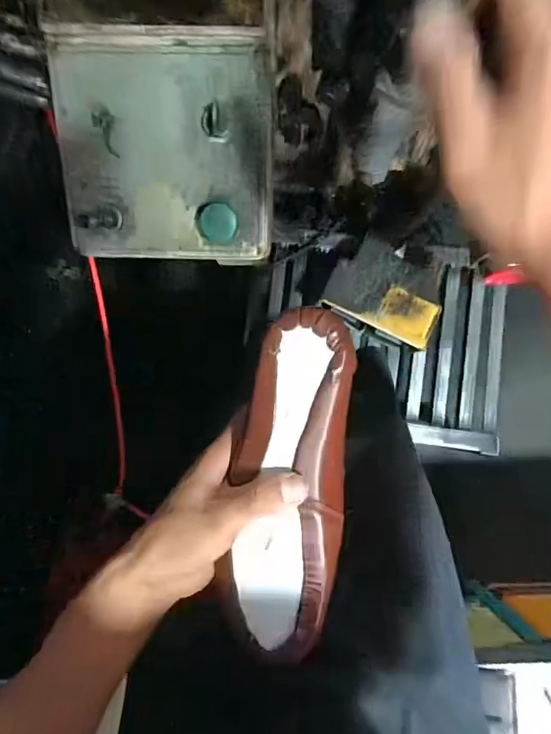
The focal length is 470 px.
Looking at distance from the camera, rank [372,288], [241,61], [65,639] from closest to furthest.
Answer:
[65,639] < [241,61] < [372,288]

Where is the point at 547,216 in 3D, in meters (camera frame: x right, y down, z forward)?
(0.127, -0.071, 0.218)

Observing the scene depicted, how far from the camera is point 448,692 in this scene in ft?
1.44

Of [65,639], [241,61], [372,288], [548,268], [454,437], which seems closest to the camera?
[548,268]

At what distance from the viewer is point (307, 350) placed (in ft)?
1.08

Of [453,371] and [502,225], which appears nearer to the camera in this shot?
[502,225]

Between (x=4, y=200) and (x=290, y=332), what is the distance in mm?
796

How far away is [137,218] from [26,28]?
236 mm

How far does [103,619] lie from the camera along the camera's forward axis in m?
0.33

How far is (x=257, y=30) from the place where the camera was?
1.552 feet

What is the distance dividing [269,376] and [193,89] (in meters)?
0.35

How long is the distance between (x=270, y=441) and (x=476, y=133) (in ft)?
0.74

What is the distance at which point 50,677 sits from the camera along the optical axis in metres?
0.32

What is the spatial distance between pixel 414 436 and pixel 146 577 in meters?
0.79

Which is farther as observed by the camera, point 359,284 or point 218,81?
point 359,284

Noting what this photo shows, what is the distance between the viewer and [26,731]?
31.0cm

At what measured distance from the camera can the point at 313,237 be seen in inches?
41.64

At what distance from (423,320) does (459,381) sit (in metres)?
0.22

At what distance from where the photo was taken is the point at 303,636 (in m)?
0.34

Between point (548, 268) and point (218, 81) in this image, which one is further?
point (218, 81)

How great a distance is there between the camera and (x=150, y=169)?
53.1 cm

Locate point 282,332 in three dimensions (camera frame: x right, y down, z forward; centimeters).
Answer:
(0.5, -2.4, 33.1)

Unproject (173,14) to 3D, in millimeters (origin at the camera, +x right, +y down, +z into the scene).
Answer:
(-105, -362, 479)
